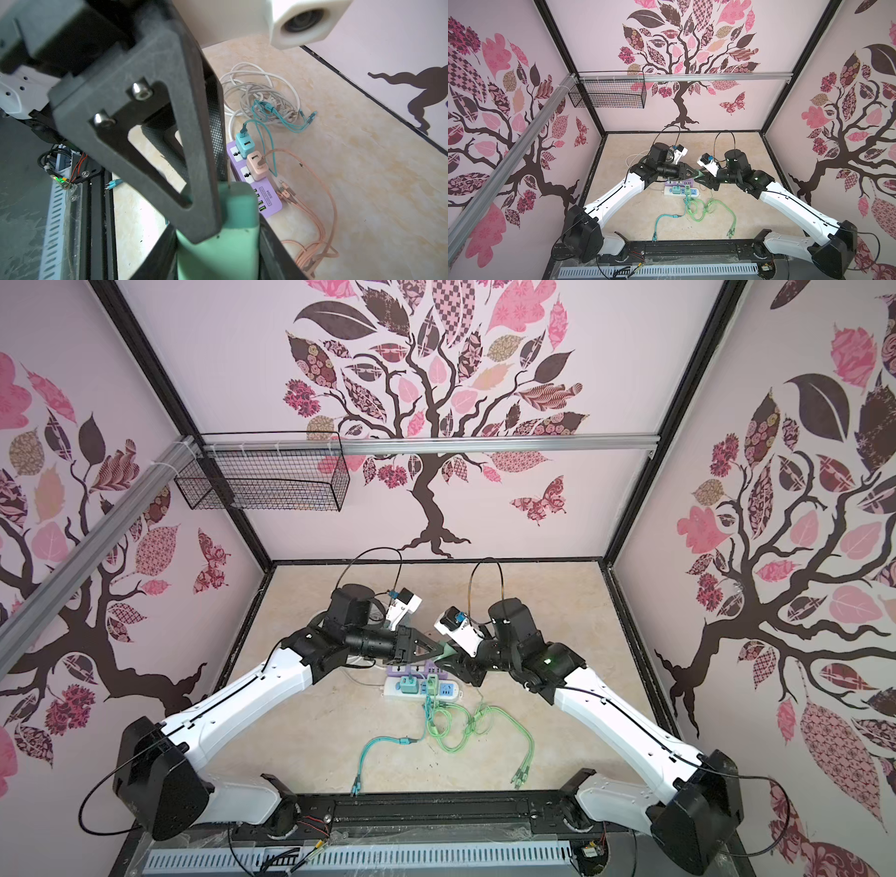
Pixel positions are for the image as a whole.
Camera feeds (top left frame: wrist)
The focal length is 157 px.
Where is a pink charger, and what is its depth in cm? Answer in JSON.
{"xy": [256, 164], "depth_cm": 28.3}
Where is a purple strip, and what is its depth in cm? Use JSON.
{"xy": [269, 198], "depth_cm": 29.5}
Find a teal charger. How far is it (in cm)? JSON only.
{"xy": [244, 144], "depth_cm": 31.1}
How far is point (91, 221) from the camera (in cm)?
32.6
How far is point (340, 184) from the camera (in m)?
0.328
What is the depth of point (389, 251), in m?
0.268
